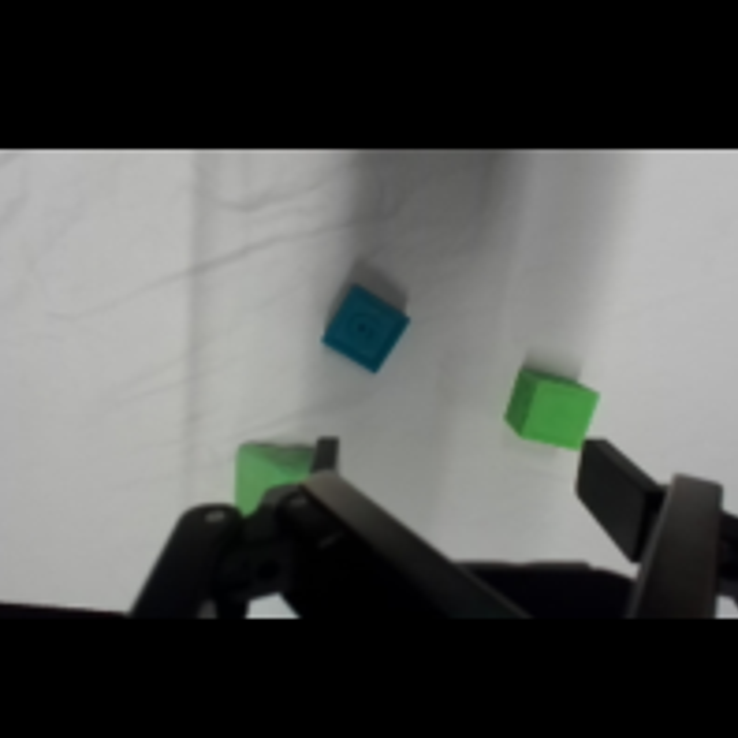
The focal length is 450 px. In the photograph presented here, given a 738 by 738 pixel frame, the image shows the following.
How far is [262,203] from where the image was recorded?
41.4cm

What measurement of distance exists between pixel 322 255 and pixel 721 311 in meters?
0.39

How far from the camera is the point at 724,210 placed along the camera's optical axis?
428 mm

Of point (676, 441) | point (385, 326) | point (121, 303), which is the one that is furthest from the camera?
point (676, 441)

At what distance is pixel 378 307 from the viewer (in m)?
0.38

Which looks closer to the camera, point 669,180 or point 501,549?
point 669,180

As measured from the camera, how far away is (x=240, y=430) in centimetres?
45.4

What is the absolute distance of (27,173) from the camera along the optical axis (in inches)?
15.86

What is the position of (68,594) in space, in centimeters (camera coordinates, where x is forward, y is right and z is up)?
(48.3, -32.8, -24.7)

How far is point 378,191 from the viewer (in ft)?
1.36

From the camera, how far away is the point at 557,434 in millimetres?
410

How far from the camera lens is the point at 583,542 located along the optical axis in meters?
0.49

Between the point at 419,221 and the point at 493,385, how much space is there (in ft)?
0.57

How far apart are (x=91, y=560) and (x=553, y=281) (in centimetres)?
55.9

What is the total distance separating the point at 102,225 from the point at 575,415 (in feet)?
1.51

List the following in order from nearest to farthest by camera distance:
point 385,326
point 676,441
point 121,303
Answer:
point 385,326, point 121,303, point 676,441

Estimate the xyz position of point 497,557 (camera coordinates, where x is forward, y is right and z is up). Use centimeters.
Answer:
(49.1, 14.3, -21.0)

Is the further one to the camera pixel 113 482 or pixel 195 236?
pixel 113 482

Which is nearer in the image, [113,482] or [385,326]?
[385,326]

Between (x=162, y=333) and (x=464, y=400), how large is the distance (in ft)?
0.99

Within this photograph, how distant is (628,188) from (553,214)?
0.07 m

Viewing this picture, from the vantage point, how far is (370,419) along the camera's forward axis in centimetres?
45.6

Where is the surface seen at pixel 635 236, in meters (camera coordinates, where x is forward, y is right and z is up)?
(0.430, 0.251, 0.125)
